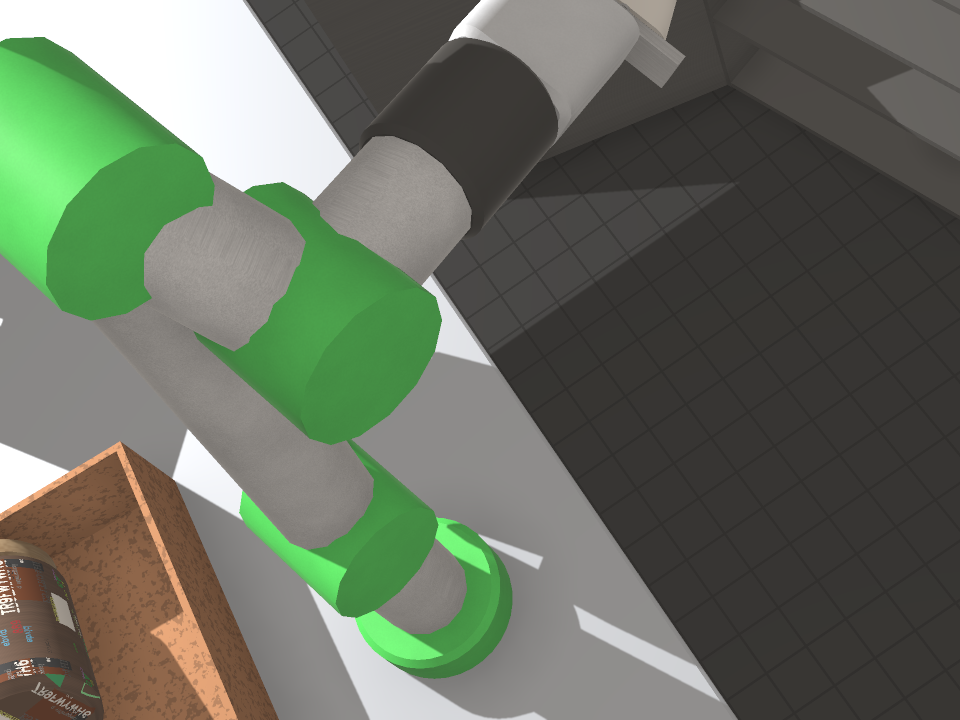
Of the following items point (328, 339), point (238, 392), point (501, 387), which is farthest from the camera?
point (501, 387)

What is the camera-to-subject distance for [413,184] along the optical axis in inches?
24.69

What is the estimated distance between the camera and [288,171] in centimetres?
115.0

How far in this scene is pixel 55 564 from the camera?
1081 mm

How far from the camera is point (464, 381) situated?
3.454 ft

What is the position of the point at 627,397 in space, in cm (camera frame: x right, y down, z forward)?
(16.6, 4.2, 191.6)

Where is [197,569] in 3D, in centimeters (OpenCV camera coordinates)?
(-16.9, 12.5, 101.8)

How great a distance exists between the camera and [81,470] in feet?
3.336

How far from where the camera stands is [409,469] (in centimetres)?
104.0

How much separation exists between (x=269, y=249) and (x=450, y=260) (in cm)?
146.2

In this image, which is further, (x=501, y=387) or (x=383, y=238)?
(x=501, y=387)

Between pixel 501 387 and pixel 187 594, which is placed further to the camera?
pixel 501 387

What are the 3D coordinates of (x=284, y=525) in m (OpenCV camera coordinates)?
(-0.091, 0.077, 0.790)

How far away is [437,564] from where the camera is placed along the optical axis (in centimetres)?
91.4

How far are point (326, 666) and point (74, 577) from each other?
0.600 ft

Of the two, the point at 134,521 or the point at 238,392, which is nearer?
the point at 238,392

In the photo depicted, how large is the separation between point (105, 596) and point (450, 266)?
103.5 centimetres

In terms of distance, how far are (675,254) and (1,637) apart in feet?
3.800

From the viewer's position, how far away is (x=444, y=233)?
25.03 inches

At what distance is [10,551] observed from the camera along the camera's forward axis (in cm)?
101.5

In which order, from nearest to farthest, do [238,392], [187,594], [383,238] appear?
[383,238]
[238,392]
[187,594]

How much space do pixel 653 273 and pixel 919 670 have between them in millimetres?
539

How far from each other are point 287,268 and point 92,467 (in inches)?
18.37
